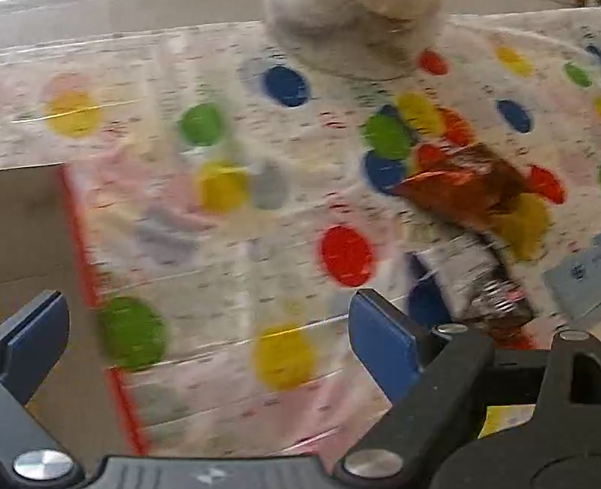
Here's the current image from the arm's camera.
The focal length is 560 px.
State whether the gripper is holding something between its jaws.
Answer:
No, nothing is gripped.
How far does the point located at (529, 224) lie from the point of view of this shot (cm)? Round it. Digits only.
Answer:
45
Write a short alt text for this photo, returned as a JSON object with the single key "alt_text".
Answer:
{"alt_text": "A gripper with blue pads above a white covering with colorful dots, with a few shiny packets on the right"}
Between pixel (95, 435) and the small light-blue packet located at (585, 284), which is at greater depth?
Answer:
small light-blue packet located at (585, 284)
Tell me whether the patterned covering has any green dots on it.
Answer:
Yes, it has green dots.
